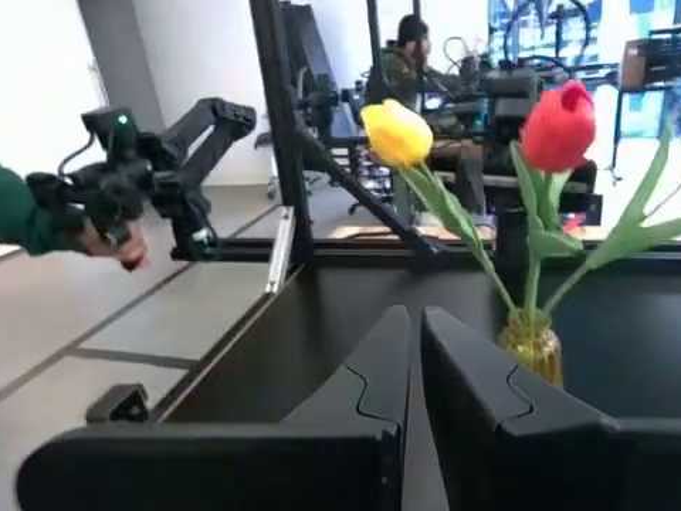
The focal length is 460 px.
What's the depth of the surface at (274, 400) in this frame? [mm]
539

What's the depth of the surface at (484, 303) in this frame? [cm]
69.6

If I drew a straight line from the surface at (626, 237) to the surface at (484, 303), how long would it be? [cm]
38.2

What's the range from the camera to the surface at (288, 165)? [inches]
30.3

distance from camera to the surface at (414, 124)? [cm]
28.1

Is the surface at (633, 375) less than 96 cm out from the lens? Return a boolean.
true

